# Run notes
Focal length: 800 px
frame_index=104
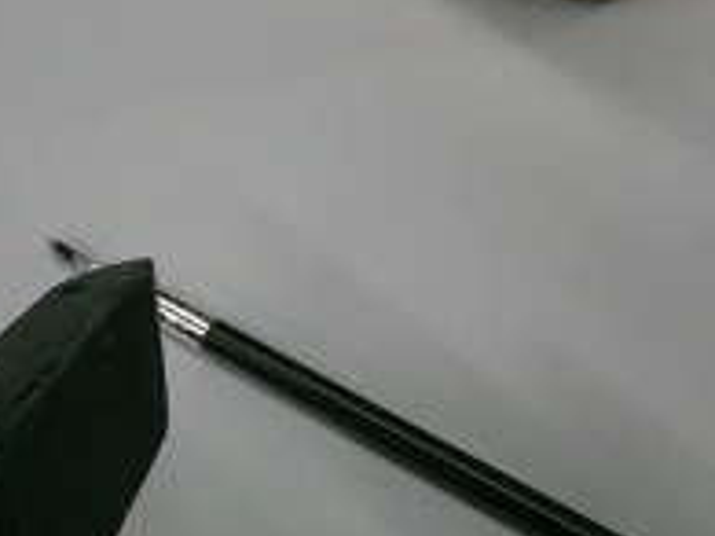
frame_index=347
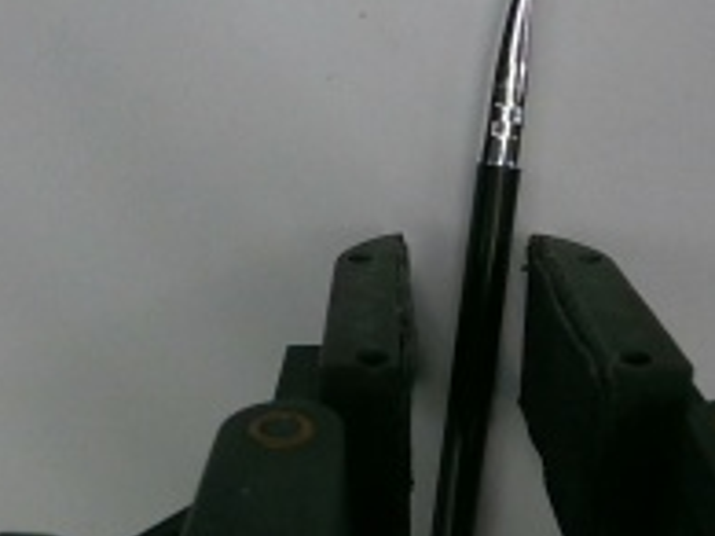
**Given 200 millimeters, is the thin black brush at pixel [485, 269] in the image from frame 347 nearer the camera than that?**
Yes.

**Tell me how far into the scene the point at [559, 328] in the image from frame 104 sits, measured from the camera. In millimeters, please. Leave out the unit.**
138

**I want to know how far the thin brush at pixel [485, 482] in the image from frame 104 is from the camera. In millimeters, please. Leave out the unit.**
126

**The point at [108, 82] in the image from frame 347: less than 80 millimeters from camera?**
No.

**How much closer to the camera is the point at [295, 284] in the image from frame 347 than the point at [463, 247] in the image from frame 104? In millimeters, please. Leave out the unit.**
35

